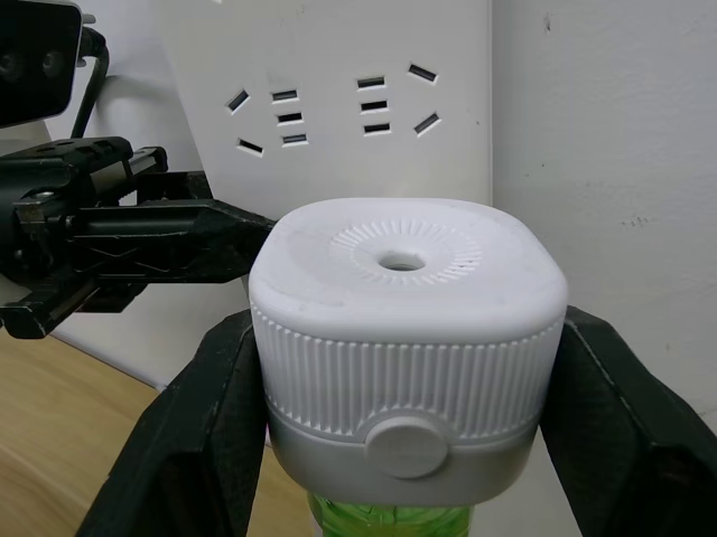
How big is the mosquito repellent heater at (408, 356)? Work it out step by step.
Real size ≈ 6.5 cm
Opposite edges: (408, 198), (408, 506)
Size in the image = 506 − 198 = 308 px
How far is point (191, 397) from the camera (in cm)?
6.4
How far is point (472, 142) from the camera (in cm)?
11.8
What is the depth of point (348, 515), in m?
0.087
